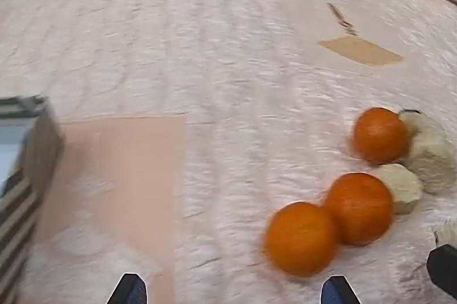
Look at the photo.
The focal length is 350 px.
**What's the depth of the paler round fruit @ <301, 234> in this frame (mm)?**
139 mm

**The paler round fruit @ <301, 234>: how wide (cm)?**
3.0 cm

